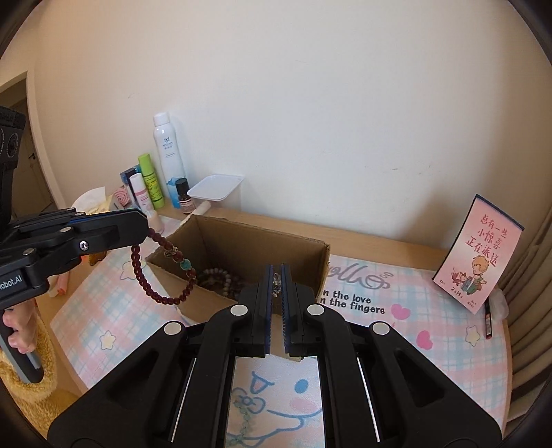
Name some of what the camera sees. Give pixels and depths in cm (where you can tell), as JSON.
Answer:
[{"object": "green bead chain", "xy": [247, 417]}, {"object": "open cardboard box", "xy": [311, 255], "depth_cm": 21.6}, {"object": "dark red bead bracelet", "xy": [159, 265]}, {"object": "white plastic container", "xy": [216, 186], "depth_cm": 39.8}, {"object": "cartoon mat", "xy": [409, 326], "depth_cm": 21.3}, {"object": "pink card", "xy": [480, 262]}]

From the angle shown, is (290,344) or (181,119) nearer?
(290,344)

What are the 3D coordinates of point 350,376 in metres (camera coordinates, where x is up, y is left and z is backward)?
(-0.046, -0.022, -0.046)

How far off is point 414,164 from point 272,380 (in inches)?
14.47

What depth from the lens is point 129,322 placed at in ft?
0.764

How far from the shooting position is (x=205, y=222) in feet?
0.826

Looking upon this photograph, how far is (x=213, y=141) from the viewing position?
391 mm

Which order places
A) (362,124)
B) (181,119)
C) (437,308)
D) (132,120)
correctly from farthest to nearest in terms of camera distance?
(132,120) > (181,119) > (362,124) > (437,308)

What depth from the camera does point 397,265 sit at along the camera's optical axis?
0.998ft

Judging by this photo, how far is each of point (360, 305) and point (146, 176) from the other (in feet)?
1.676

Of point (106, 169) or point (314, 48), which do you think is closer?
point (314, 48)

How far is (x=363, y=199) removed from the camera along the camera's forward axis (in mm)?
353

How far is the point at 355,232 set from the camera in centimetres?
39.2

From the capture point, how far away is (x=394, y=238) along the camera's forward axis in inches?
14.43

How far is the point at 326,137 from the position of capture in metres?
0.321

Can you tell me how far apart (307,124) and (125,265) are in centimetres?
42.0

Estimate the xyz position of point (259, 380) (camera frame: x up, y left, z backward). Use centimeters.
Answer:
(-18.0, 1.7, -18.4)

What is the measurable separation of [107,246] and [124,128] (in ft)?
1.896
